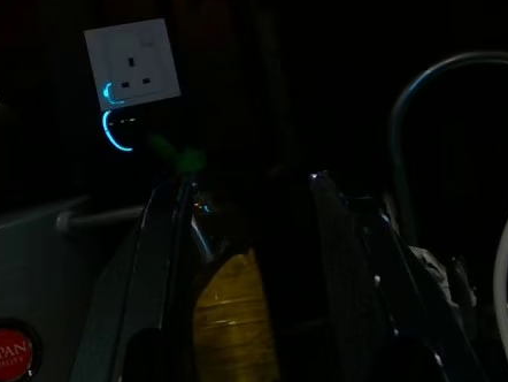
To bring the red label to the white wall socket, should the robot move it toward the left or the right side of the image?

right

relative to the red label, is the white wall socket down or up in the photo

up

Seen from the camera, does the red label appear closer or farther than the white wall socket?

closer

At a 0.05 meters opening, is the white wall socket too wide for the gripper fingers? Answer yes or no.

yes

